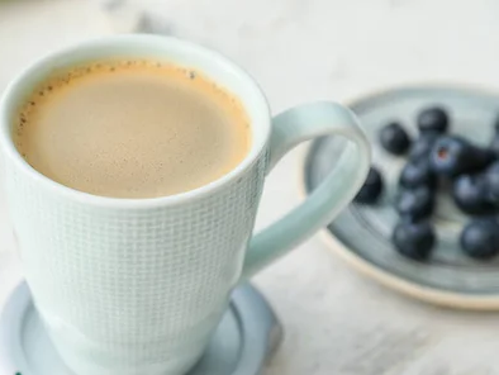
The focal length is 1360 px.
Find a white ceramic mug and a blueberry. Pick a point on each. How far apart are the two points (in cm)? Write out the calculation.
White ceramic mug: pixel (160, 245), depth ≈ 37.9 cm
Blueberry: pixel (454, 156), depth ≈ 50.7 cm
Gap across the image ≈ 11.8 cm
Depth gap = 50.7 - 37.9 = 12.8 cm
Total distance = √(gap across the image² + depth gap²) = √(11.8² + 12.8²) = 17.4 cm
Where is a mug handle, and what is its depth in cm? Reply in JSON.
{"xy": [324, 193], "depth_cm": 42.4}
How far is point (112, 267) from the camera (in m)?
0.385
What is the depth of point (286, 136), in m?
0.397
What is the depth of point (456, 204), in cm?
51.0
